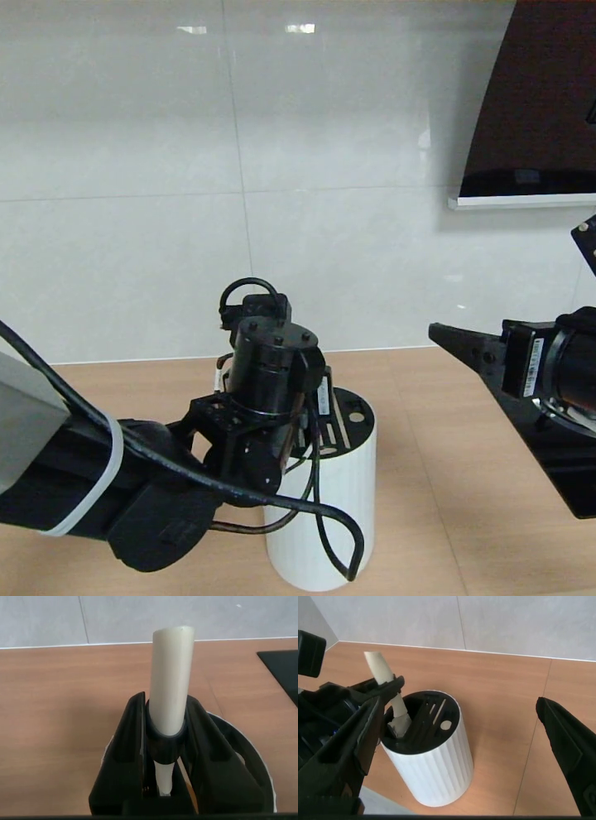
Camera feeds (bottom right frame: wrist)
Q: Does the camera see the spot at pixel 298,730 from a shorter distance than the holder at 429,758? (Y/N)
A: Y.
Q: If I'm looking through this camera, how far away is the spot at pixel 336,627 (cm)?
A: Close to 101.8 cm.
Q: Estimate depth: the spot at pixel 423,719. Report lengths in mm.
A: It's roughly 356 mm from the lens.
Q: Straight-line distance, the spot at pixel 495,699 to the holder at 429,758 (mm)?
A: About 368 mm, straight-line.
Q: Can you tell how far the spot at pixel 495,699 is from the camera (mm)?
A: Looks like 629 mm.
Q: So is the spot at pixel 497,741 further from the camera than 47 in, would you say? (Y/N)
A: N.
